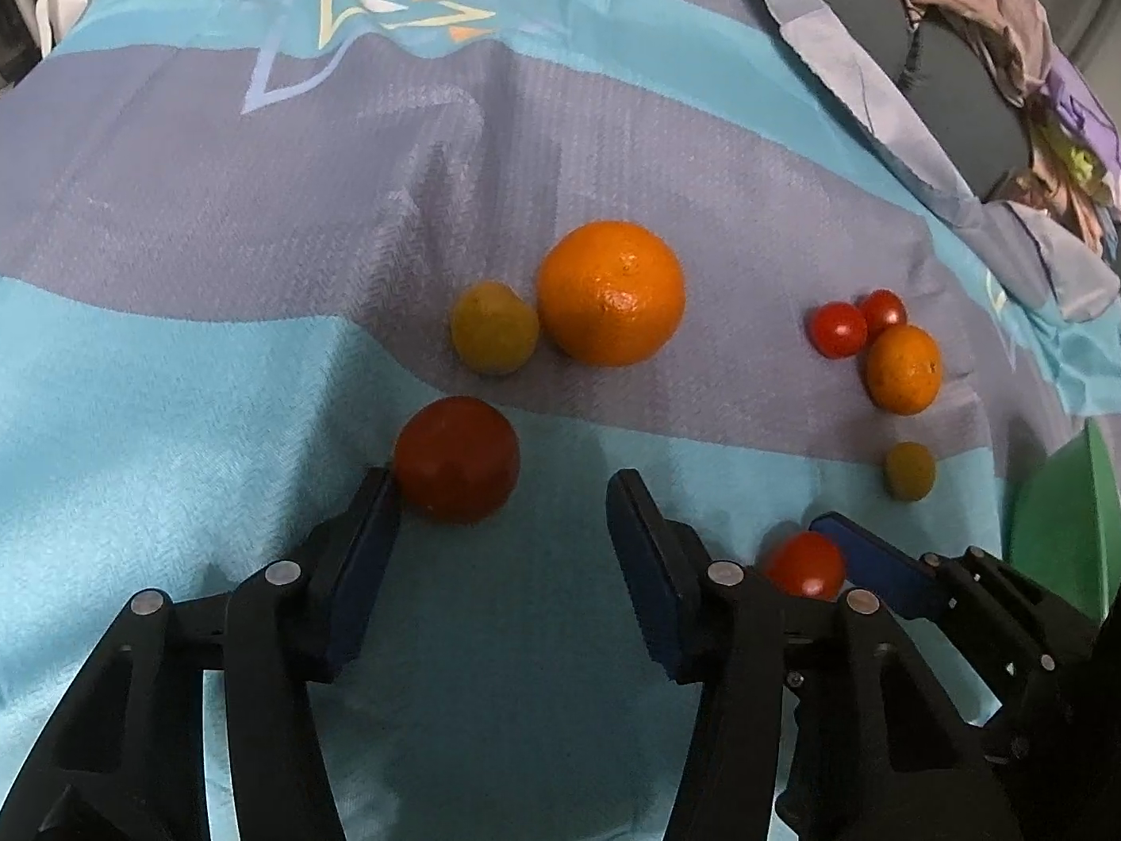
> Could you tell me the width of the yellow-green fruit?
about 27 millimetres
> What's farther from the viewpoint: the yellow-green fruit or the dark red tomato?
the yellow-green fruit
